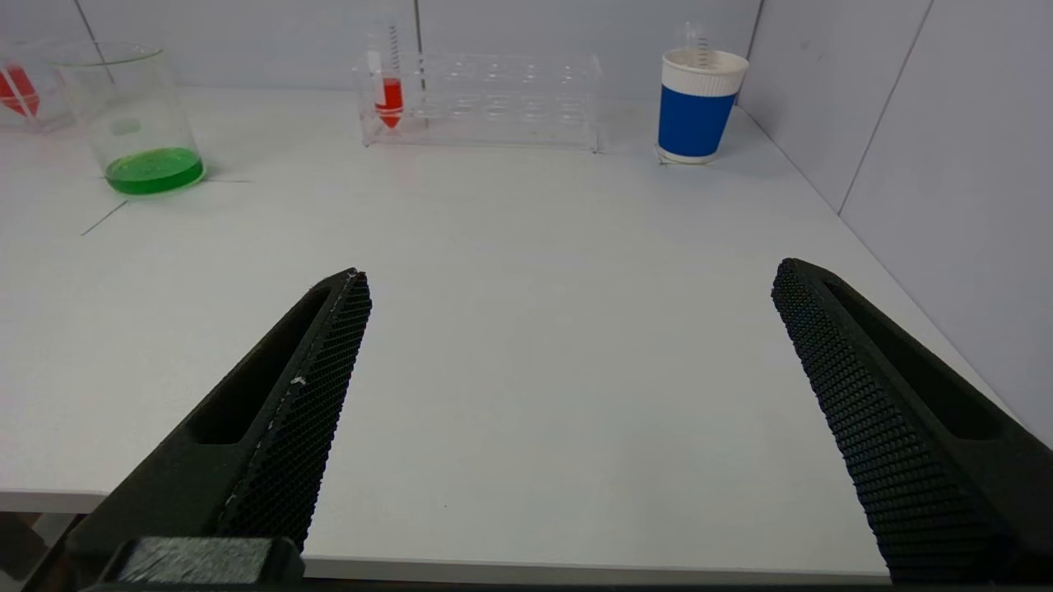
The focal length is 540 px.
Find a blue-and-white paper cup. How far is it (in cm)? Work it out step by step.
Position in the image: (700, 89)
Edge pixels: (699, 163), (705, 68)
Size in the image = √((705 − 699)² + (163 − 68)²) = 95 px
Physical size ≈ 8.8 cm
Distance from the camera = focal length × physical size ÷ size in the image = 540 × 8.8 ÷ 95 = 50.0 cm
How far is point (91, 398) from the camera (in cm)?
27.3
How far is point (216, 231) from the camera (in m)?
0.401
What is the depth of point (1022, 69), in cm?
28.3
